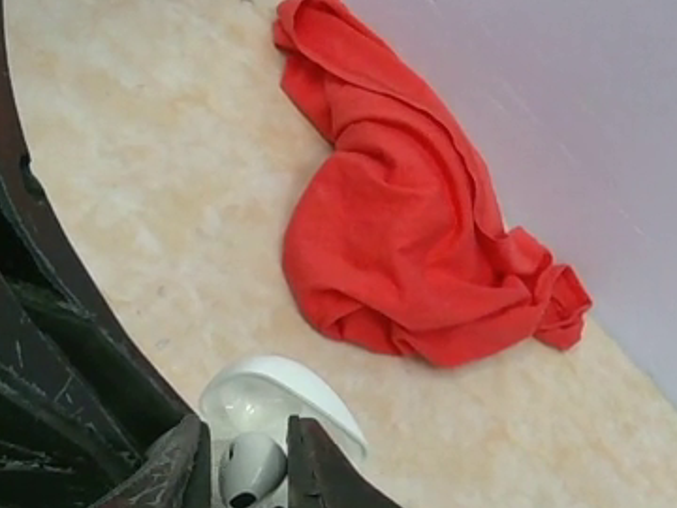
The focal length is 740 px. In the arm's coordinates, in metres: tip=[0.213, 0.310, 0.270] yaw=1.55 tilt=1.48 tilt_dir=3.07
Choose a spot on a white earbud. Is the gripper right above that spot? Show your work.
White earbud: at (252, 473)
Spot straight below the gripper: (237, 441)
Gap right in the image ≈ 0.004 m
Gap up in the image ≈ -0.006 m
Image right, in the arm's axes = (cos(yaw), sin(yaw)) = (cos(1.55), sin(1.55)) = (0.021, 1.000)
Image up, in the arm's axes = (-sin(yaw), cos(yaw)) = (-1.000, 0.021)
Move = gap right × image right + gap up × image up = 0.004 × (0.021, 1.000) + (-0.006) × (-1.000, 0.021) = (0.006, 0.004) m
New position = tip + move = (0.213, 0.310) + (0.006, 0.004) = (0.219, 0.314) m
Distance to move = √(0.006² + 0.004²) = 0.007 m
Lined up (within 0.02 m)? 0.007 < 0.02, so yes
